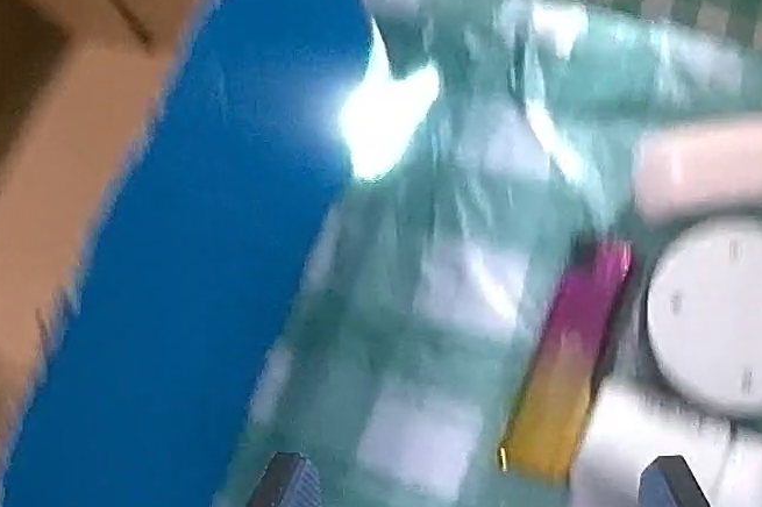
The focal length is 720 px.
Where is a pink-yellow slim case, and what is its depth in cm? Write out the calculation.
Location: (569, 371)
Endpoints: (529, 477), (614, 237)
Apparent size = √((614 - 529)² + (477 - 237)²) = 255 px
Physical size ≈ 8.1 cm
Depth = focal length × physical size / apparent size = 720 × 8.1 / 255 = 22.9 cm
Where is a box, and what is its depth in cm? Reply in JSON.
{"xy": [226, 236], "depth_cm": 19.0}
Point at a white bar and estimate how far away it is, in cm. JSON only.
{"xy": [740, 161], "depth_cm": 20.9}
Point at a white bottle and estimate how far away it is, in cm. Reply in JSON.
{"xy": [634, 435], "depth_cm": 19.1}
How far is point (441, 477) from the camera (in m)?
0.223
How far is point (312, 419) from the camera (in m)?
0.234
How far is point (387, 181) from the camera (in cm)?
25.9
